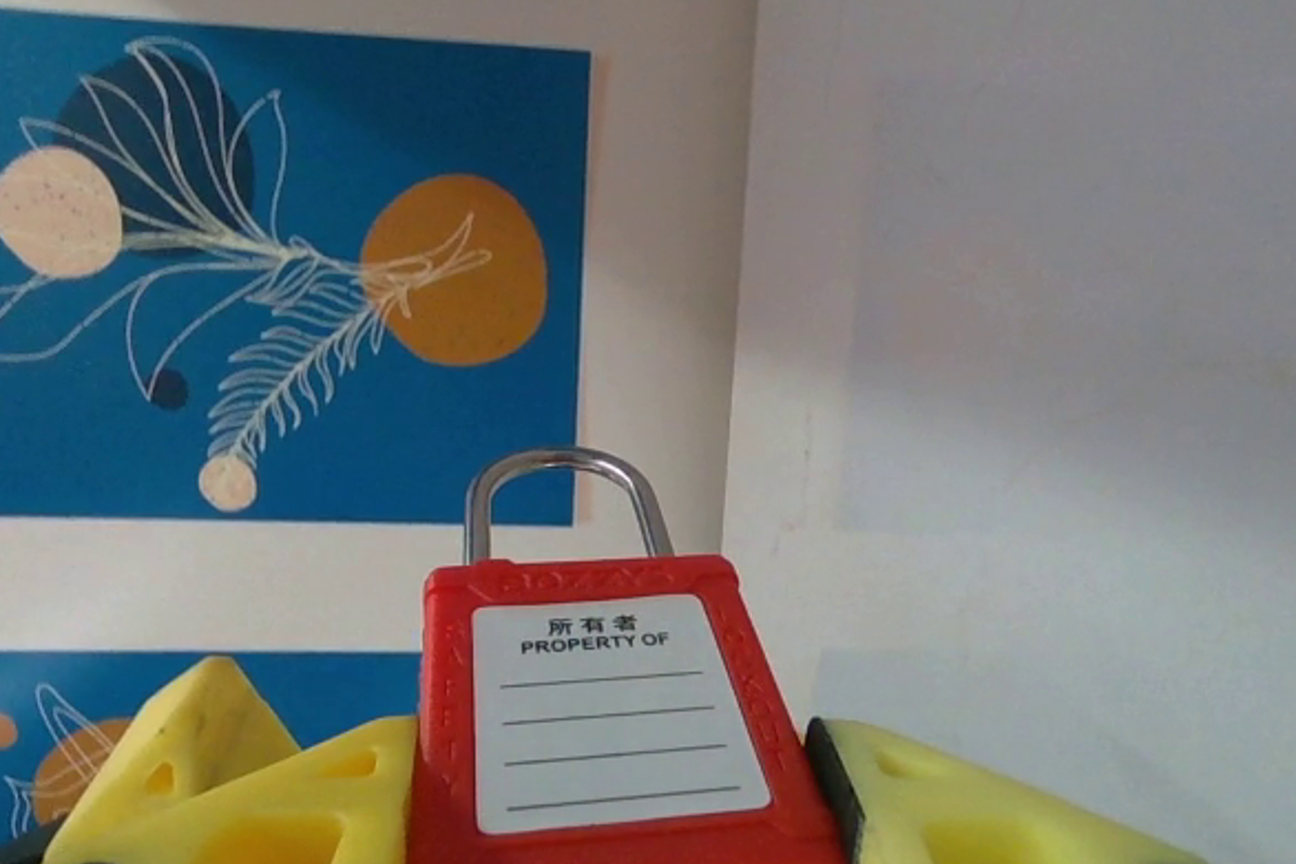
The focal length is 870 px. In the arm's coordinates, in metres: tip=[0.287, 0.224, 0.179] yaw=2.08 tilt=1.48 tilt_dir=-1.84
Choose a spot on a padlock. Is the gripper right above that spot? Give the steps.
Padlock: pixel (620, 823)
Spot straight below the gripper: right of the picture
Offset right in the picture ≈ 0.017 m, after correcting for the viewing angle (in raw pixels, the point is left of the landing spot)
Offset up in the picture ≈ -0.004 m
Picture right, in the arm's axes = (cos(yaw), sin(yaw)) = (cos(2.08), sin(2.08)) = (-0.487, 0.873)
Picture up, in the arm's axes = (-sin(yaw), cos(yaw)) = (-0.873, -0.487)
Move = offset right * picture right + offset up * picture up = 0.017 * (-0.487, 0.873) + (-0.004) * (-0.873, -0.487) = (-0.005, 0.017) m
Target = tip + move = (0.287, 0.224) + (-0.005, 0.017) = (0.282, 0.241) m
Distance to move = sqrt((-0.005)^2 + 0.017^2) = 0.018 m
Lined up (within 0.02 m)? 0.018 < 0.02, so yes
